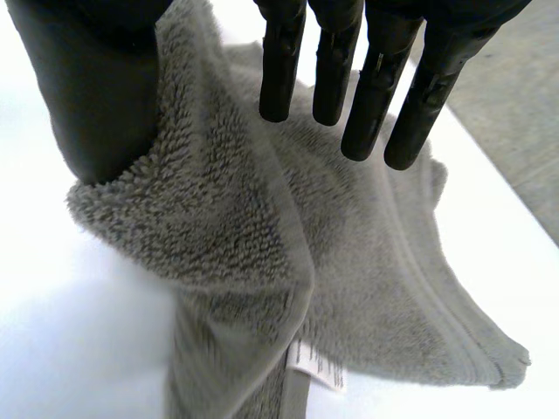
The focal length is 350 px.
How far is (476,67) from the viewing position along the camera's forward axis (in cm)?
61.4

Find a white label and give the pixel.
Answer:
(314, 366)

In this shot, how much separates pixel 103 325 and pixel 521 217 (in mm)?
552

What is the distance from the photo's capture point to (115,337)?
0.711ft

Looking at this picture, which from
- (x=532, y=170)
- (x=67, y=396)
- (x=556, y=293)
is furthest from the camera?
(x=532, y=170)

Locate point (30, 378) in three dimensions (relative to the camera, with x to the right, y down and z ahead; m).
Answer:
(-0.139, 0.097, 0.192)

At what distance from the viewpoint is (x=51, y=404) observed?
0.189m

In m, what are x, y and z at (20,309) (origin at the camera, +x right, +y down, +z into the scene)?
(-0.155, 0.062, 0.207)

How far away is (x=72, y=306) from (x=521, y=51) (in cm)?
70.8

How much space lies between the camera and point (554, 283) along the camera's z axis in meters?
0.432

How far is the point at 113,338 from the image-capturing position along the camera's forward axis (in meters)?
0.216

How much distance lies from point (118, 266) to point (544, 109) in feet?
2.092

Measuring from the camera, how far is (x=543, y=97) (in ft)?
1.756

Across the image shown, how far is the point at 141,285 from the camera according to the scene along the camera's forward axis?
23.8 centimetres

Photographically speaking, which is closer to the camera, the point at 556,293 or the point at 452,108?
the point at 556,293

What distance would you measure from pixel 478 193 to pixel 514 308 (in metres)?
0.170

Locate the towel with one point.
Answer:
(349, 263)

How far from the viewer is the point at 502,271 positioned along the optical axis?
1.280 ft

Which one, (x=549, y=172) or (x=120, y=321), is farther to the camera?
(x=549, y=172)
